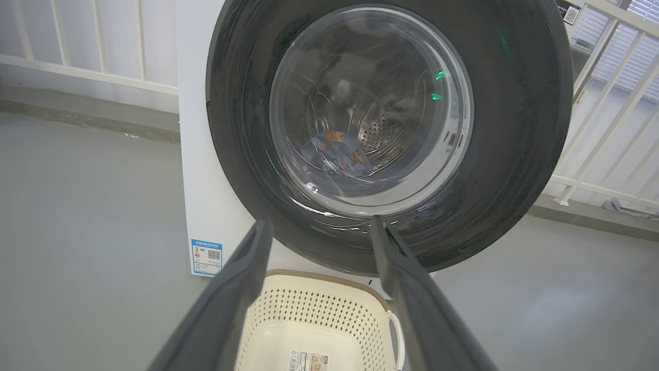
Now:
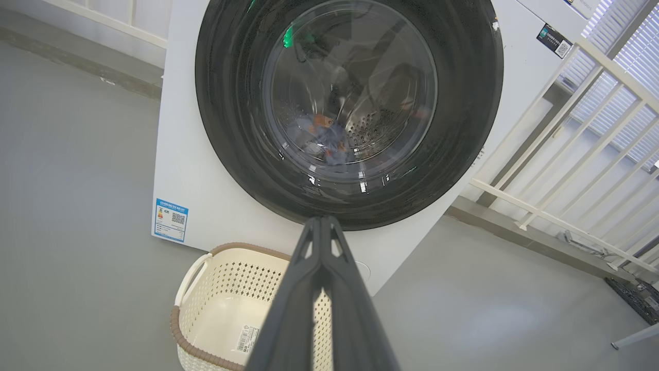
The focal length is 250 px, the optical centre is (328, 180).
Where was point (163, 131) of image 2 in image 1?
[187, 176]
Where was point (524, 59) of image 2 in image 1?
hidden
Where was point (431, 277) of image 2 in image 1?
[475, 273]
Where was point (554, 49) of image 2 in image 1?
[562, 18]
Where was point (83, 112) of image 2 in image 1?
[113, 168]
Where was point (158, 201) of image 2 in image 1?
[193, 241]
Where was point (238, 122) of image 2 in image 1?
[253, 156]
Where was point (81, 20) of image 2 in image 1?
[98, 84]
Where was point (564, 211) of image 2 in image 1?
[606, 178]
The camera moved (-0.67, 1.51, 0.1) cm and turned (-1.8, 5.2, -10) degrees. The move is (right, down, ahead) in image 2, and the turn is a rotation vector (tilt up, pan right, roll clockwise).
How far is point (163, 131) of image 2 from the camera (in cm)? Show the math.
Match in image 1: (187, 176)
Lens distortion: small
With the camera's turn undone = (187, 176) rotated by (1.8, -5.2, 10) degrees = (159, 140)
Parallax in y = 140 − 131 = 9 px, too small to triangulate
Depth by eye ≈ 41.2 cm
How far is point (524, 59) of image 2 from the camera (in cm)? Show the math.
Match in image 1: hidden, so can't triangulate
Depth by eye ≈ 37.6 cm
